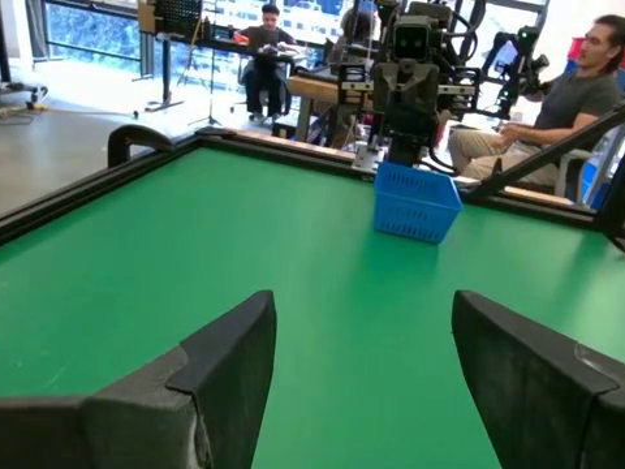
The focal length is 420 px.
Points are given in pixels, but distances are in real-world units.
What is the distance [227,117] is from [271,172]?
10.349ft

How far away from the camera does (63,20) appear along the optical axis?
3660 millimetres

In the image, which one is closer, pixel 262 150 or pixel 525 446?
pixel 525 446

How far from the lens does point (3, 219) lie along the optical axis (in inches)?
15.78

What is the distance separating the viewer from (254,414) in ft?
0.280

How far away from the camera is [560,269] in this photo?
0.541 meters

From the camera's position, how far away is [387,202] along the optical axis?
53.2 centimetres

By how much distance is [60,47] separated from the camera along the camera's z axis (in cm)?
375.8

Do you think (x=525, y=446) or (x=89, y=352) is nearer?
(x=525, y=446)

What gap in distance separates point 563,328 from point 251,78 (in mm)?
3552

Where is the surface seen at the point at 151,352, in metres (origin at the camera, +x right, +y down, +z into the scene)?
(-0.111, 0.082, 0.293)

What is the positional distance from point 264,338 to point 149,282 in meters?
0.312

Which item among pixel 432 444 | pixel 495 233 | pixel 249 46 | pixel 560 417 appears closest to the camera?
pixel 560 417

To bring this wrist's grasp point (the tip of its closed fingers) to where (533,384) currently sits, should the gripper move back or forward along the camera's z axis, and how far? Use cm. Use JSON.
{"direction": "back", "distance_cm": 3.9}

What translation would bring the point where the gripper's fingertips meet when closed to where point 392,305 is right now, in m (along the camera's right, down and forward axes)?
(0.063, 0.048, 0.291)

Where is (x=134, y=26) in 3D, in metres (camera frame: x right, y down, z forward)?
(-1.516, -1.774, 3.639)

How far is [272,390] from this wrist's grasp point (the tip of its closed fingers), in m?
0.193

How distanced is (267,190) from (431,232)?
24.2 centimetres

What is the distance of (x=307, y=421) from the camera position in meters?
0.260

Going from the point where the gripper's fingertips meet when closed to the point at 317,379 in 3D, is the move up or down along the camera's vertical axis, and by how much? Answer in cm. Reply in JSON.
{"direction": "down", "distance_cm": 8.2}

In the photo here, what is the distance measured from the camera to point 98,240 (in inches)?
16.53

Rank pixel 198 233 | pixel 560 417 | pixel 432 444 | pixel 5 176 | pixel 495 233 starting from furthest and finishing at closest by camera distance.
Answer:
pixel 5 176 > pixel 495 233 > pixel 198 233 > pixel 432 444 > pixel 560 417

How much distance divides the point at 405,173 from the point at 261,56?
3.148 m

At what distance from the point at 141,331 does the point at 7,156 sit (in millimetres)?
2616

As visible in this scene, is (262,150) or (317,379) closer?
(317,379)

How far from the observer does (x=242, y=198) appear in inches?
22.93

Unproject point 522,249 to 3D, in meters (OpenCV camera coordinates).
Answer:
(0.295, 0.021, 0.579)
